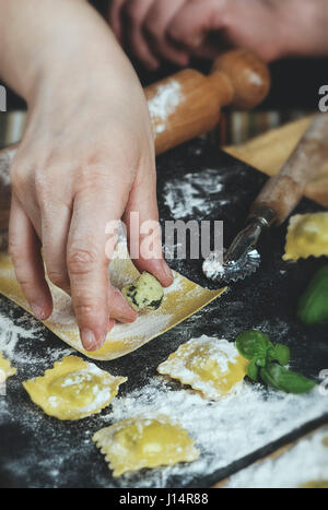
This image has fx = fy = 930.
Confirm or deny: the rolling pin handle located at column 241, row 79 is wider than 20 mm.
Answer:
Yes
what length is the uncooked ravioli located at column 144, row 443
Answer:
45 mm
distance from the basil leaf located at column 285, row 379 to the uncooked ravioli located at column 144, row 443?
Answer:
80 mm
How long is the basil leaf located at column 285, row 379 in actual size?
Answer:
28 mm
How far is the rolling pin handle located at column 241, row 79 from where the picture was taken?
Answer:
706 mm
